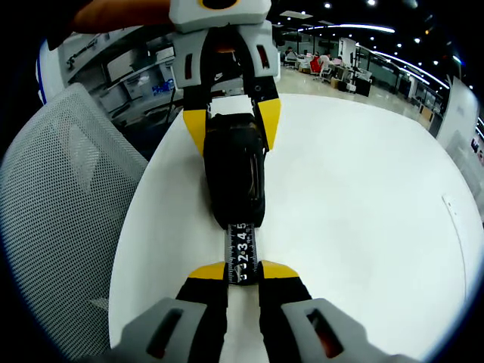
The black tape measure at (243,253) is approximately 2.1cm in width.
